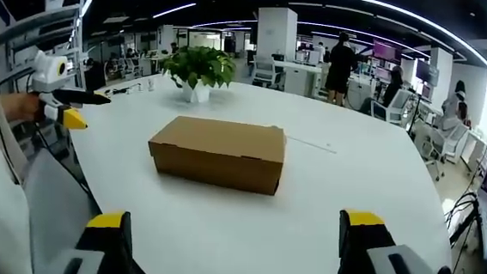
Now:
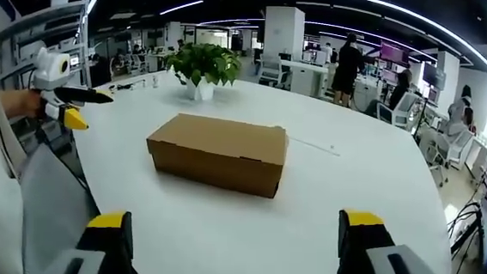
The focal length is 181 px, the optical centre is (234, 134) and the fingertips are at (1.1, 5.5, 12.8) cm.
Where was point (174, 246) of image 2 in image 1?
[179, 244]
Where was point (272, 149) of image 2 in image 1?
[272, 147]
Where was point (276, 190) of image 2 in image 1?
[277, 187]
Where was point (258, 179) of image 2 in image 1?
[258, 177]
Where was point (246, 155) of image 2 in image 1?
[247, 154]
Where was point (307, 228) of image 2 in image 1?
[308, 223]
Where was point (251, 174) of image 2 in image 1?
[251, 172]
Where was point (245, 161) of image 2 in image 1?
[246, 160]
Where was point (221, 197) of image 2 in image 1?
[221, 195]
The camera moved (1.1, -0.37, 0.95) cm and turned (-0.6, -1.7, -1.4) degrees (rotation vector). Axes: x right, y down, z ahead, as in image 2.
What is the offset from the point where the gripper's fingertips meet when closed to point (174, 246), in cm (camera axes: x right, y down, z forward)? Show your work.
Match in image 1: (179, 244)
Lens distortion: too large to triangulate
Depth by eye ≈ 24.7 cm
Right of the camera ≈ -9.8 cm
Down from the camera ≈ 18.5 cm
Offset = (right, down, depth) - fingertips = (-9.8, 18.5, 24.7) - (1.1, 5.5, 12.8) = (-10.9, 13.0, 11.9) cm
Is that point where the fingertips would close? no
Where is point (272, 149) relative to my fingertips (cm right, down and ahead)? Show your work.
Match in image 1: (272, 147)
Lens distortion: small
Corrected for the turn = (272, 147) rotated by (0.6, 1.7, 1.4) degrees = (277, 146)
Shift in x = 277 - 272 = 5 px, too small to triangulate
Depth by eye ≈ 35.8 cm
Right of the camera ≈ 7.7 cm
Down from the camera ≈ 2.9 cm
Offset = (right, down, depth) - fingertips = (7.7, 2.9, 35.8) - (1.1, 5.5, 12.8) = (6.6, -2.6, 23.0) cm
Is that point where the fingertips would close? no
